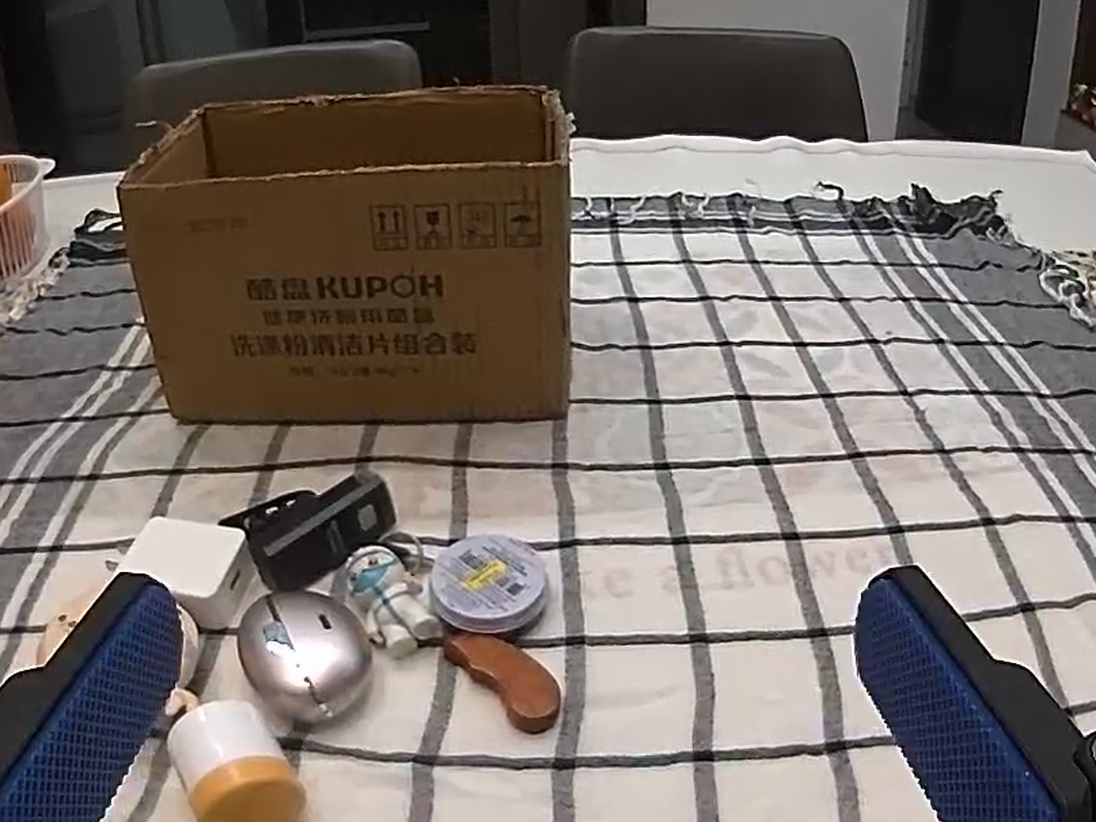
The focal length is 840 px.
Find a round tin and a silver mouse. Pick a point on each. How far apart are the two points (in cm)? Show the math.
Round tin: pixel (490, 580), depth ~ 33.7 cm
Silver mouse: pixel (303, 658), depth ~ 29.1 cm
Gap in the image plane ~ 7.2 cm
Depth gap = 33.7 - 29.1 = 4.6 cm
Straight-line distance = sqrt(gap in the image plane**2 + depth gap**2) = sqrt(7.2**2 + 4.6**2) = 8.5 cm
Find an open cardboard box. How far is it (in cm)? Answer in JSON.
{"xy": [355, 261], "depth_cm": 40.3}
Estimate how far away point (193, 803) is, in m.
0.232
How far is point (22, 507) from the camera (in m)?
0.399
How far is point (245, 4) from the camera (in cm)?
166.3
